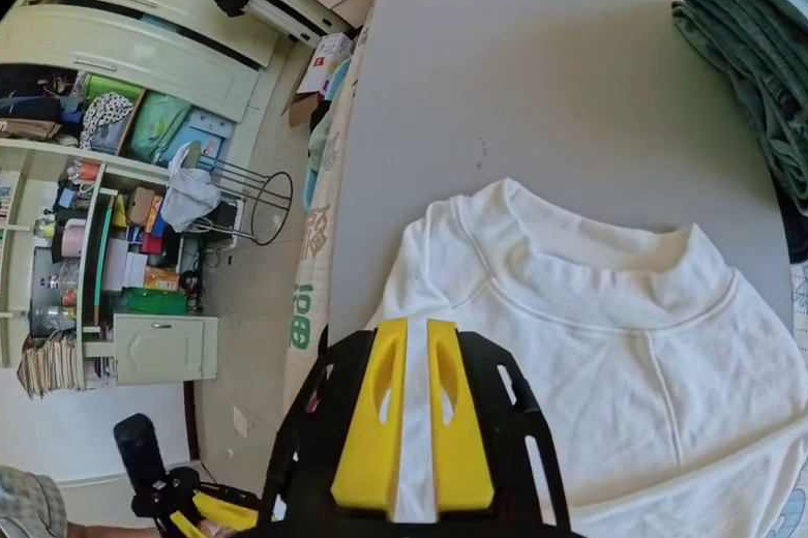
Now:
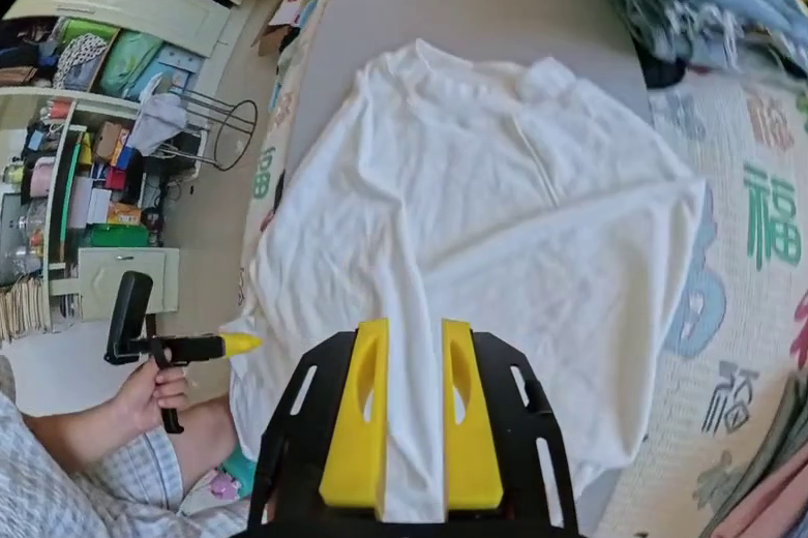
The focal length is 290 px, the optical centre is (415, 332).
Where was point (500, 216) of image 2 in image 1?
[612, 473]
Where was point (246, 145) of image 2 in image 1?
[283, 221]
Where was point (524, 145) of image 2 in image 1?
[655, 378]
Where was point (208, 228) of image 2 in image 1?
[247, 303]
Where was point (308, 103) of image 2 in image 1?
[349, 239]
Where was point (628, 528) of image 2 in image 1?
out of view
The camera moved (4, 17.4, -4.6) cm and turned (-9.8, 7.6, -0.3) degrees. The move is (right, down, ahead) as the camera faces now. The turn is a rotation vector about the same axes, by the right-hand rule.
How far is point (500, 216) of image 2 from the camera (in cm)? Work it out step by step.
Same point in image 1: (612, 473)
Lens distortion: too large to triangulate
Depth ≈ 24.4 cm
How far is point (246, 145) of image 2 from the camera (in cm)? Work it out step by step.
Same point in image 1: (283, 221)
Lens distortion: too large to triangulate
Depth ≈ 108.0 cm
